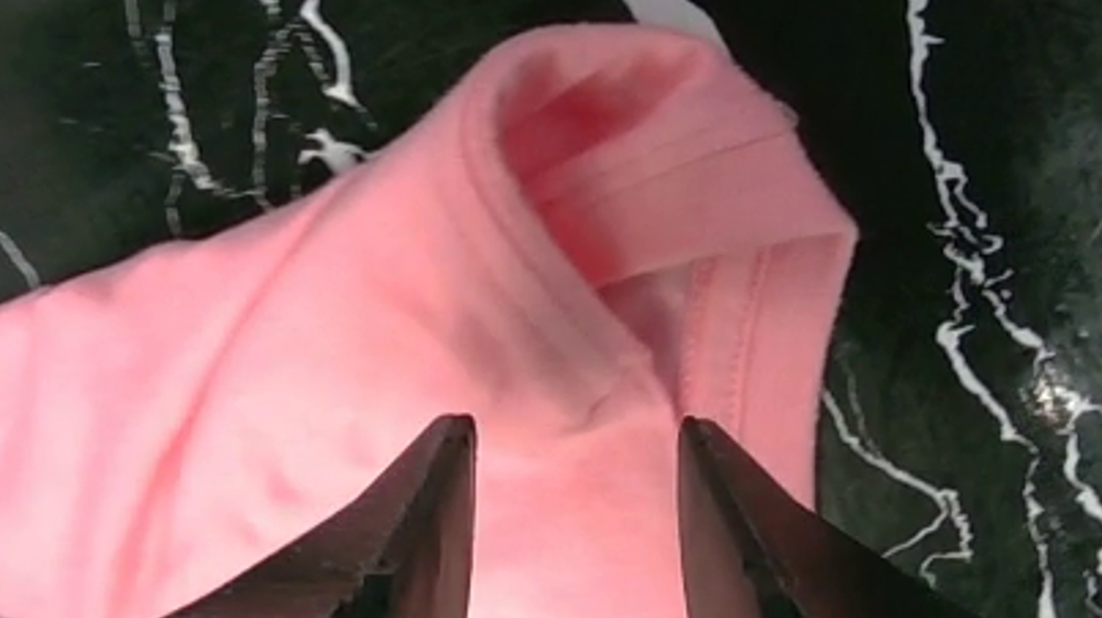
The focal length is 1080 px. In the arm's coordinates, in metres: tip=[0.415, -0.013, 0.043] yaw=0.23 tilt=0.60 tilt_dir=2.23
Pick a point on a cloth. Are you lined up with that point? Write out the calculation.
Cloth: at (594, 252)
Where the gripper would land if lowered vertically: (607, 391)
Gap right in the image ~ -0.001 m
Gap up in the image ~ 0.023 m
Image right, in the arm's axes = (cos(yaw), sin(yaw)) = (cos(0.23), sin(0.23)) = (0.974, 0.228)
Image up, in the arm's axes = (-sin(yaw), cos(yaw)) = (-0.228, 0.974)
Move = gap right * image right + gap up * image up = -0.001 * (0.974, 0.228) + 0.023 * (-0.228, 0.974) = (-0.006, 0.022) m
New position = tip + move = (0.415, -0.013) + (-0.006, 0.022) = (0.409, 0.009) m
Distance to move = sqrt((-0.006)**2 + 0.022**2) = 0.023 m
Lined up (within 0.02 m)? 0.023 >= 0.02, so no
